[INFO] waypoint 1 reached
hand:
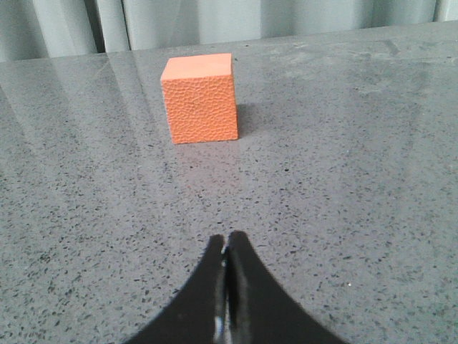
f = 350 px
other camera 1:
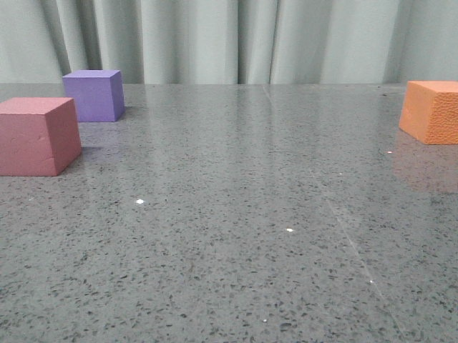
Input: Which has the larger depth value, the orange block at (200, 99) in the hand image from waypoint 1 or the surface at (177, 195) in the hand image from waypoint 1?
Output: orange block at (200, 99) in the hand image from waypoint 1
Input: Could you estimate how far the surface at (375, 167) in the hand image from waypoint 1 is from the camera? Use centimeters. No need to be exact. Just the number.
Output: 26
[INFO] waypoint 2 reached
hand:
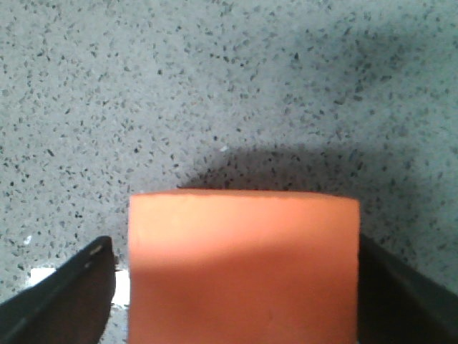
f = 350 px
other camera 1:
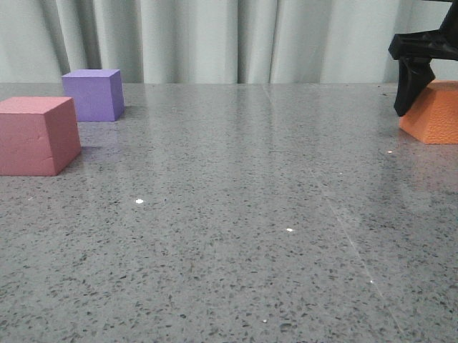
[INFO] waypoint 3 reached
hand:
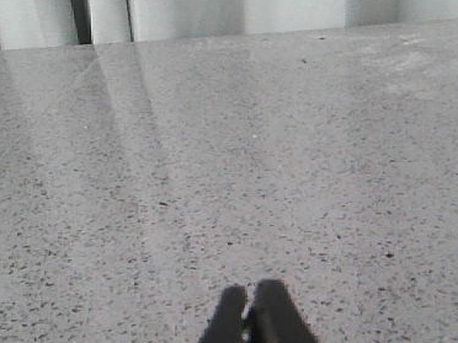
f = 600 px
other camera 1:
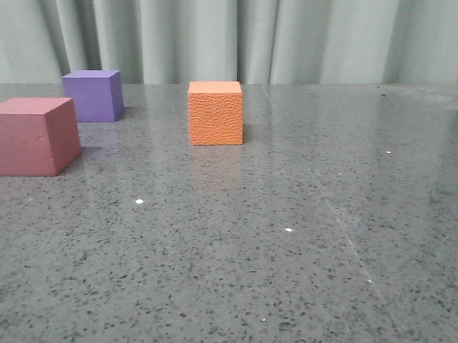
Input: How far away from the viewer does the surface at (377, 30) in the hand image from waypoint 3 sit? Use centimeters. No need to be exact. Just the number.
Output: 62
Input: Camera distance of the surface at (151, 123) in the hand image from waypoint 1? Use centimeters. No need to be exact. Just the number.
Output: 36
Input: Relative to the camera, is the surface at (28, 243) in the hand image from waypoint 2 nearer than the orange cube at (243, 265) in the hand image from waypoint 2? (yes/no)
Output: No
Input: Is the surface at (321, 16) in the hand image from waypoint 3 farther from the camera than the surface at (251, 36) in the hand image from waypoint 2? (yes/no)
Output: Yes
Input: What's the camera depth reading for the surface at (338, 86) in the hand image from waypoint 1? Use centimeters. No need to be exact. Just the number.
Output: 40
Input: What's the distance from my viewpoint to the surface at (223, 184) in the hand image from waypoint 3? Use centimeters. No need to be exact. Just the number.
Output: 35
